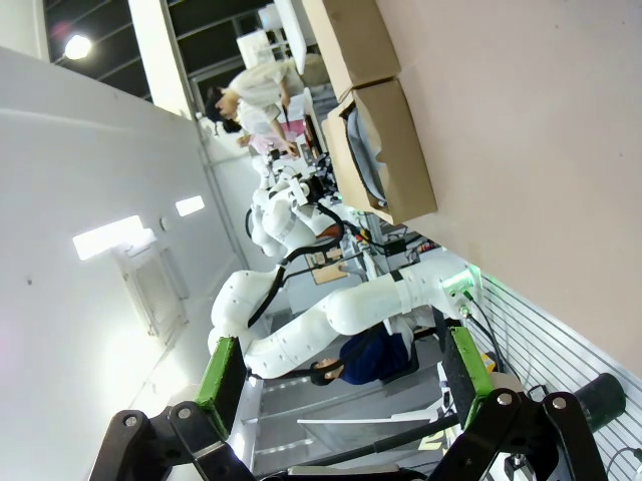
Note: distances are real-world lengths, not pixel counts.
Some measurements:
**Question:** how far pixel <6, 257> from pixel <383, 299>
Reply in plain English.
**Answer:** The actual distance between pixel <6, 257> and pixel <383, 299> is close to 6.2 ft.

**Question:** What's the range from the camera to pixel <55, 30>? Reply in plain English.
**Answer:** The picture puts pixel <55, 30> at a depth of 15.2 ft.

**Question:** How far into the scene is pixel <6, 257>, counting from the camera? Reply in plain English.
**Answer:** From the lens, pixel <6, 257> is about 4.7 ft away.

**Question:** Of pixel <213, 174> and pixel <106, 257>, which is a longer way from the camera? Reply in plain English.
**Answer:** When pixel <213, 174> and pixel <106, 257> are compared by camera distance, the farther is pixel <213, 174>.

